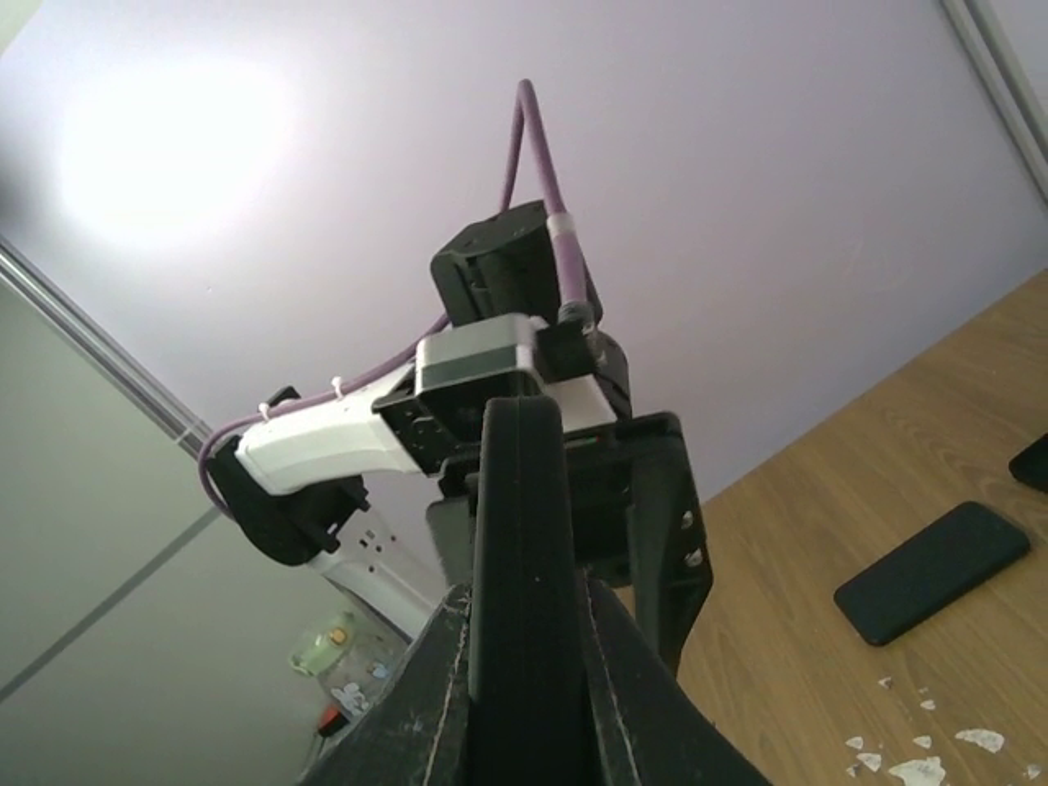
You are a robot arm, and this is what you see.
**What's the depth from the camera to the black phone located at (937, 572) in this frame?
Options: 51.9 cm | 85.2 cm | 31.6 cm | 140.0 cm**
51.9 cm

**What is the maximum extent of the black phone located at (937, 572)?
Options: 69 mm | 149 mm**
149 mm

